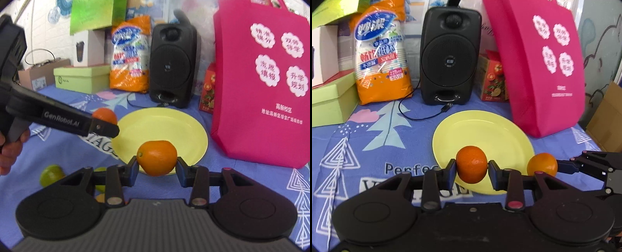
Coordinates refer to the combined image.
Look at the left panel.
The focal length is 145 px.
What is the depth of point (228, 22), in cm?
23.4
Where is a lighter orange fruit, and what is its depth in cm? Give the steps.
Position in the image: (157, 157)
Edge pixels: (136, 158), (177, 158)
Apparent size = 177 - 136 = 41 px
Real size ~ 3.6 cm
Depth = focal length * real size / apparent size = 145 * 3.6 / 41 = 12.7 cm
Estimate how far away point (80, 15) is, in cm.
40.5
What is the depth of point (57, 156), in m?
0.225
